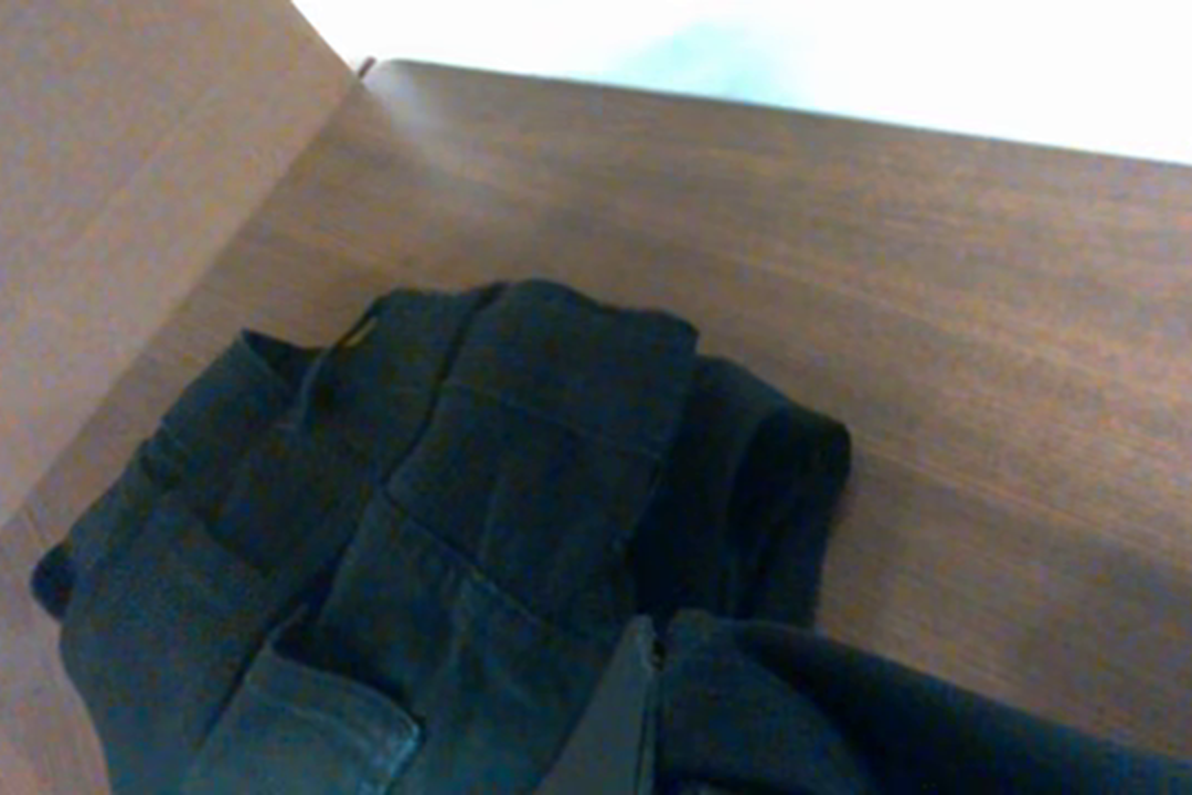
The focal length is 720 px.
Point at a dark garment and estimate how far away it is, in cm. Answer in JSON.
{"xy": [352, 577], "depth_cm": 18.8}
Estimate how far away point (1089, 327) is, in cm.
24.2
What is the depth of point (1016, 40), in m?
0.25
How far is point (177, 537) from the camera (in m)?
0.23
